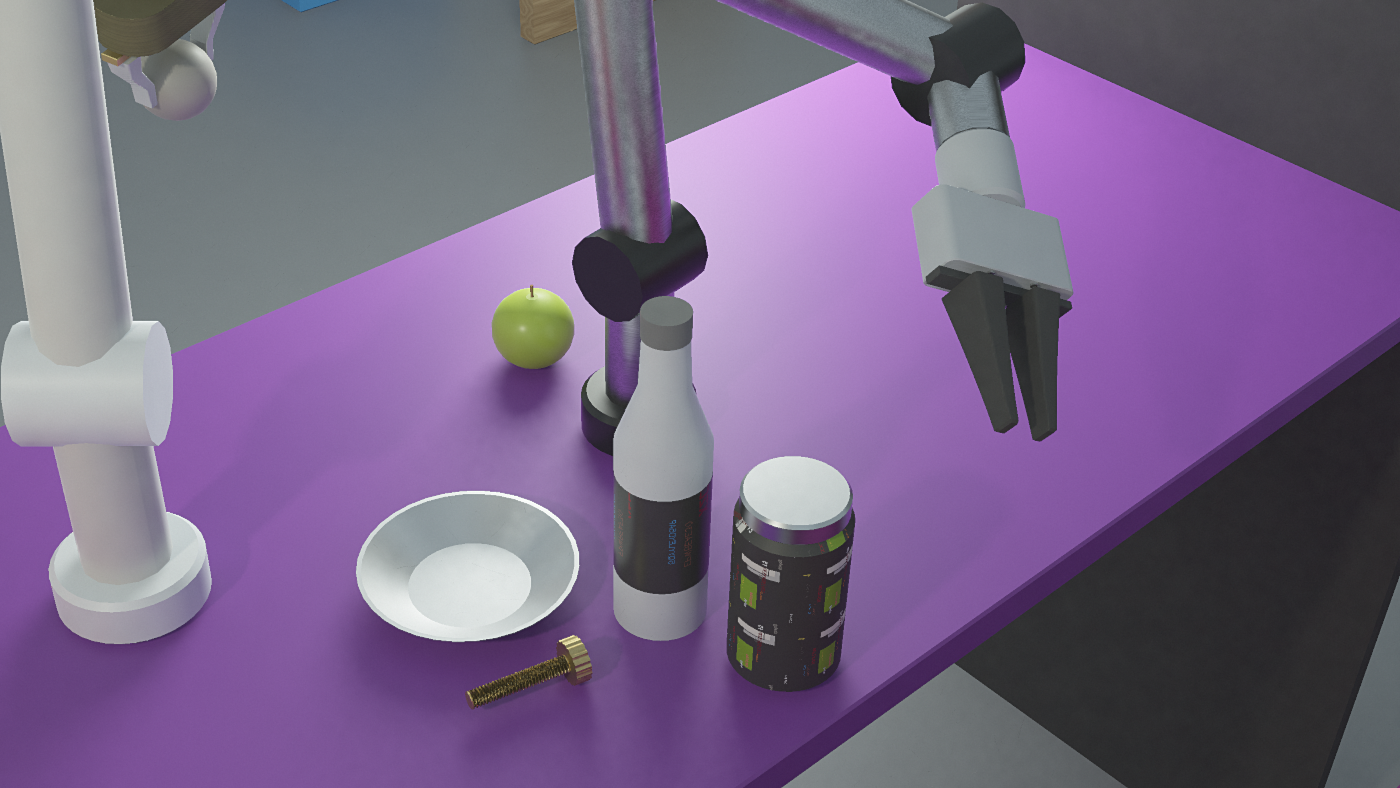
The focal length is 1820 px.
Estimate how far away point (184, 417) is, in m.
1.309
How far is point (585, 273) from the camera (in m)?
1.217
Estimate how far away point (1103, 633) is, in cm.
209.3
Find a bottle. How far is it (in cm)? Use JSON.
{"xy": [662, 485], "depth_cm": 106.7}
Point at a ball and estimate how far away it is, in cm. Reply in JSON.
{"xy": [180, 80], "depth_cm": 124.5}
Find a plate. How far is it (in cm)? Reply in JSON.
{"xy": [467, 566], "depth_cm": 118.7}
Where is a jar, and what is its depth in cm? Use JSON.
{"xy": [789, 573], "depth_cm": 104.5}
